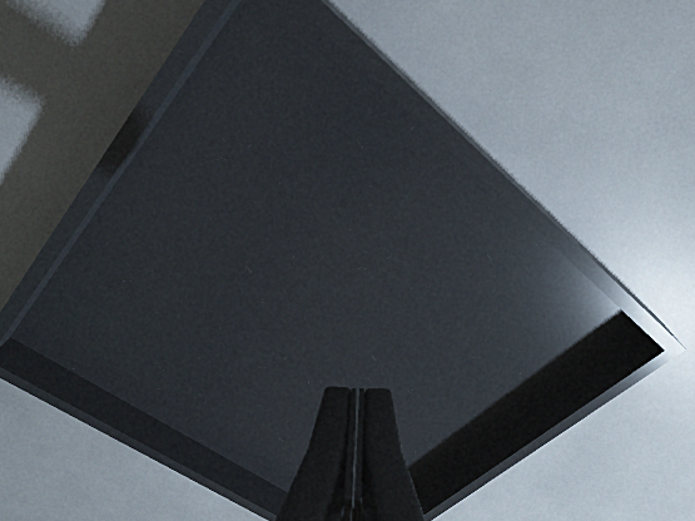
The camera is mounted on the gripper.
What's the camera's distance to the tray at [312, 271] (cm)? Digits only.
19.6
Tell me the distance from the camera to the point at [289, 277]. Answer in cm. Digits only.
19.8
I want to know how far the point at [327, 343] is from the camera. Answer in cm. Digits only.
21.2
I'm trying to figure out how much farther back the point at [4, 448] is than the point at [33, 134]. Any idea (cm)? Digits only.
7.2
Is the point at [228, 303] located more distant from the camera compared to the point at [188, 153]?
yes
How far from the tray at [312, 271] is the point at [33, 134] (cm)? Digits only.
10.4
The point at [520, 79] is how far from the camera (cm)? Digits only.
16.5
